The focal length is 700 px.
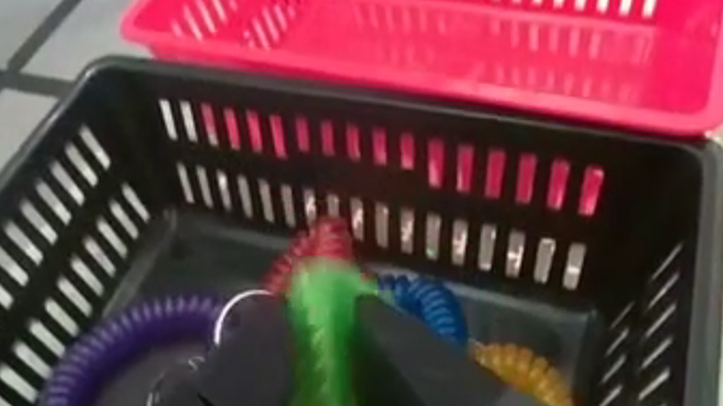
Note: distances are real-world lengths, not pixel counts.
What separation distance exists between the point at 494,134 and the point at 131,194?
0.106 metres

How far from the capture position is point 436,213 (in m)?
0.182

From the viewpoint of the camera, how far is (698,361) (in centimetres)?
12.2

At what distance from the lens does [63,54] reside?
180.5 cm

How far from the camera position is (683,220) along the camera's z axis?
14.5 centimetres

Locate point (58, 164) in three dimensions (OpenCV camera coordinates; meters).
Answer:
(-0.080, -0.010, 0.176)

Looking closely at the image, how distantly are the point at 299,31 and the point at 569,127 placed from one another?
0.467 feet

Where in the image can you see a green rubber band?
(322, 325)

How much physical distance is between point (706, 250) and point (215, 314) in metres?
0.114

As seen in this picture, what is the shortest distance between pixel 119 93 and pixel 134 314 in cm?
6.2

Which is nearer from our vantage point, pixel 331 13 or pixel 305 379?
pixel 305 379

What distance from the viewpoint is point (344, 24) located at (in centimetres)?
27.0

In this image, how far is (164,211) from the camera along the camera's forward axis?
0.210 metres

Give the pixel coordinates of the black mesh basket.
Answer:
(644, 346)

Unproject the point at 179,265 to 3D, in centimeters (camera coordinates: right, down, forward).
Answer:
(-5.6, 1.9, 20.6)

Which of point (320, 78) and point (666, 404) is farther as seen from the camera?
point (320, 78)

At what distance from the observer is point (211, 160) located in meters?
0.197

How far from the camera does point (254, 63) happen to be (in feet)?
0.588

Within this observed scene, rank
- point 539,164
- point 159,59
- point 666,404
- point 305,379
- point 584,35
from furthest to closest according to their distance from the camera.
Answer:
point 584,35 → point 159,59 → point 539,164 → point 666,404 → point 305,379
